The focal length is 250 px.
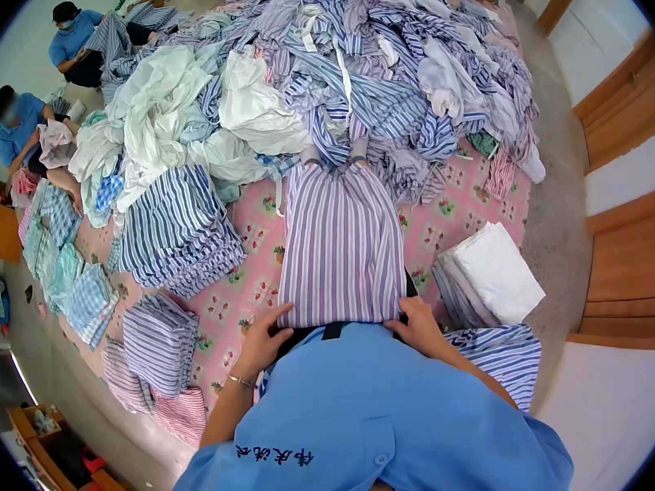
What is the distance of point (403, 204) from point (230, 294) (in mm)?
721

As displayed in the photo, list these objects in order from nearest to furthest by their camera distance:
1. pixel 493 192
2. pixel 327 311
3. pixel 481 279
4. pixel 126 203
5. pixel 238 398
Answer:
pixel 238 398 < pixel 327 311 < pixel 481 279 < pixel 126 203 < pixel 493 192

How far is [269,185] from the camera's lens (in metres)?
0.910

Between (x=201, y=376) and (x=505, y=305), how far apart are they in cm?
110.2

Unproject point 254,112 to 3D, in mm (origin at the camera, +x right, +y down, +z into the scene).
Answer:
(-256, -459, 758)

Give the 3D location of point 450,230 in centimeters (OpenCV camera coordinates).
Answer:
(47.7, -5.5, 89.0)

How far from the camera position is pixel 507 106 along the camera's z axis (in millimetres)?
747

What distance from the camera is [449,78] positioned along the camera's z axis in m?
0.550

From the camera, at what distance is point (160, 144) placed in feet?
2.391

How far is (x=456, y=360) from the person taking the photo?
0.344 metres

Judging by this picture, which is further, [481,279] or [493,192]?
[493,192]

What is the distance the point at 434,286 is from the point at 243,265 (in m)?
0.702

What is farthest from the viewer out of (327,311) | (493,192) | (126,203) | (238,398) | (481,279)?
(493,192)

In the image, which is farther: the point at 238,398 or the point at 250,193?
the point at 250,193

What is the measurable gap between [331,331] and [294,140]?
25.14 inches

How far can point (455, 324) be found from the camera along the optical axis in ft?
2.685

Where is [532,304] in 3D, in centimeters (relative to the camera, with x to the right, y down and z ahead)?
(62.6, 18.8, 56.5)

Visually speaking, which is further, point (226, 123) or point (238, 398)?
point (226, 123)

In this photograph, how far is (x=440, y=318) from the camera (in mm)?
853

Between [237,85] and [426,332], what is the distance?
3.270 feet

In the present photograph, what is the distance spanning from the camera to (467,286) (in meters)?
0.671

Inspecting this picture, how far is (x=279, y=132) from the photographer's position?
78.2 centimetres

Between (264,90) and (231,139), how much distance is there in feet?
0.715
